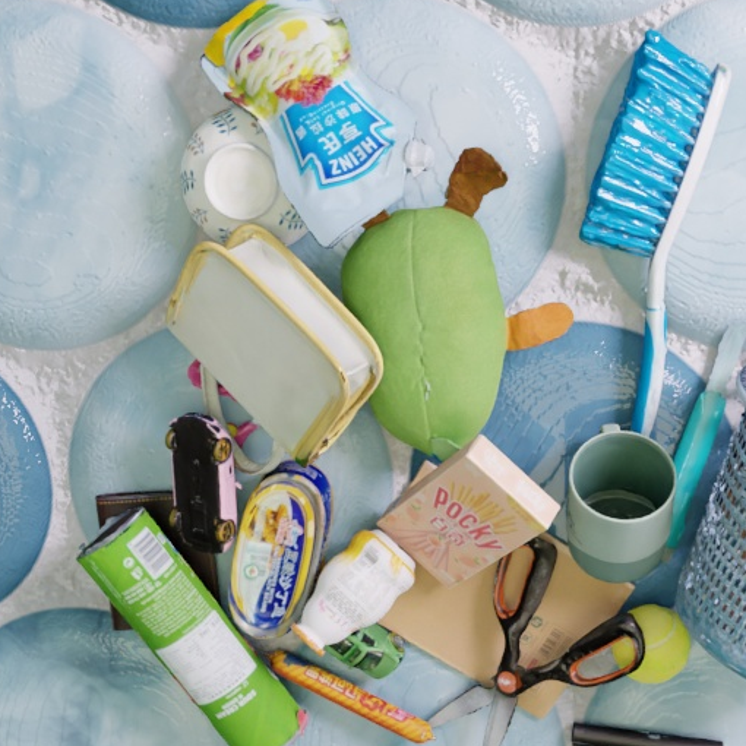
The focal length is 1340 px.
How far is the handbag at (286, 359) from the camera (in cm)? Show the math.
Edge pixels: (188, 255), (353, 419)
Actual span ≈ 18.0 cm
Apparent span = sqrt((353 - 188)^2 + (419 - 255)^2) = 233 px
Distance from the camera = focal length * actual span / apparent span = 1340 * 18.0 / 233 = 103.5 cm
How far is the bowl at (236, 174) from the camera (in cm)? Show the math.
Edge pixels: (225, 107), (284, 243)
Actual span ≈ 11.4 cm
Apparent span = sqrt((284 - 225)^2 + (243 - 107)^2) = 148 px
Distance from the camera = focal length * actual span / apparent span = 1340 * 11.4 / 148 = 103.2 cm
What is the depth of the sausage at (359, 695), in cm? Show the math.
Edge pixels: (267, 655), (433, 737)
Actual span ≈ 16.0 cm
Apparent span = sqrt((433 - 267)^2 + (737 - 655)^2) = 185 px
Distance from the camera = focal length * actual span / apparent span = 1340 * 16.0 / 185 = 115.9 cm
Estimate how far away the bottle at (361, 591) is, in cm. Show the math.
Edge pixels: (397, 545), (305, 644)
Actual span ≈ 11.0 cm
Apparent span = sqrt((397 - 305)^2 + (644 - 545)^2) = 135 px
Distance from the camera = focal length * actual span / apparent span = 1340 * 11.0 / 135 = 109.2 cm
